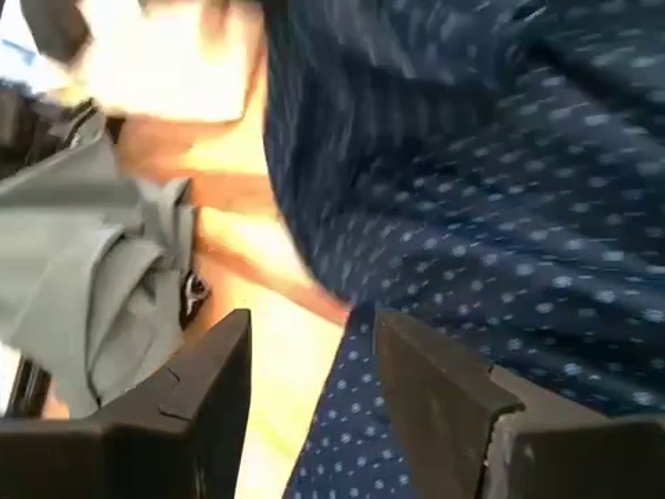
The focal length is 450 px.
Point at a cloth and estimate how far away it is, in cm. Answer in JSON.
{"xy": [64, 243], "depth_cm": 36.6}
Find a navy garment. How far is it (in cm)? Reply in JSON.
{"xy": [488, 125], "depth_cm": 23.3}
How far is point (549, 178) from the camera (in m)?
0.212
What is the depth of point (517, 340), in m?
0.209
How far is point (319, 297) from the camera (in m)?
0.311
